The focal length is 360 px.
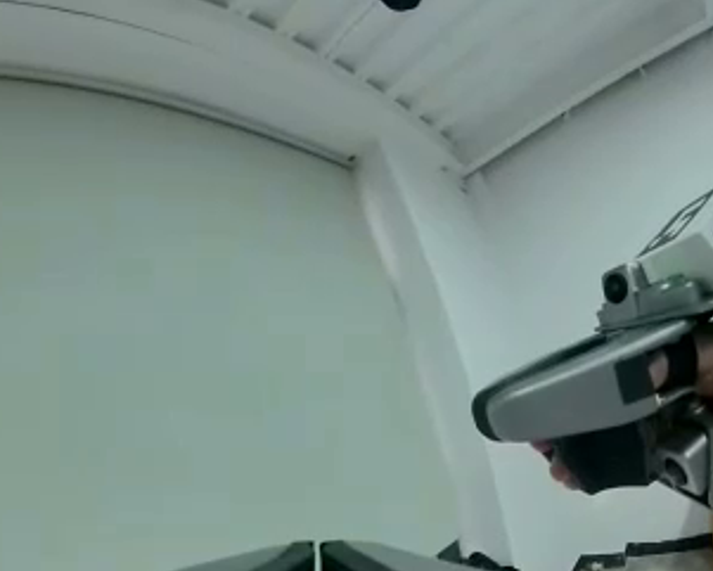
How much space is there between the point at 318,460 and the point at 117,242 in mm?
921

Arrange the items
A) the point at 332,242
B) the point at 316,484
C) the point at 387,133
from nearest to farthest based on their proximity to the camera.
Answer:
1. the point at 316,484
2. the point at 332,242
3. the point at 387,133

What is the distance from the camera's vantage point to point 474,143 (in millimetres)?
2469

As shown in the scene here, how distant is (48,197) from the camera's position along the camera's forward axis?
828mm

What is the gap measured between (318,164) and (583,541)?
240.4 centimetres

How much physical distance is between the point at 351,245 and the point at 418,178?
25.81 inches

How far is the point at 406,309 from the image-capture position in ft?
5.661

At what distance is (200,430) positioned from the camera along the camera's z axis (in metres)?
0.843

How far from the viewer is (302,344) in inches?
48.31

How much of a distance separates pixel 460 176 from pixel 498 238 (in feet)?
1.685

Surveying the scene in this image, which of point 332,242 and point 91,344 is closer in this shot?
point 91,344

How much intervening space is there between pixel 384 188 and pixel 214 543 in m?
1.756

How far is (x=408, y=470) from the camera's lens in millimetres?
1297

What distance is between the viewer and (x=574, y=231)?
6.996 feet

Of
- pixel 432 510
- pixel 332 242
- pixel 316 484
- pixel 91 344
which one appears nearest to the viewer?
pixel 91 344

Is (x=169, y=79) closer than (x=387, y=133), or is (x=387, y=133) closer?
(x=169, y=79)

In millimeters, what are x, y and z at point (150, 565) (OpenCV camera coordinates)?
(-478, 639, 582)

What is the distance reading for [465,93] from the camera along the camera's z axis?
85.91 inches

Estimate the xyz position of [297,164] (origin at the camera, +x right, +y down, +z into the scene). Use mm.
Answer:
(-273, -585, 1711)

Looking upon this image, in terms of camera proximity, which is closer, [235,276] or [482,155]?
[235,276]

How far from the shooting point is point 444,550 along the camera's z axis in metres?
1.226

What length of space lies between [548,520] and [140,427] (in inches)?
73.59

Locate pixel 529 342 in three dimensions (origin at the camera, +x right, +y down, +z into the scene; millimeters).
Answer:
(1062, 315, 2096)
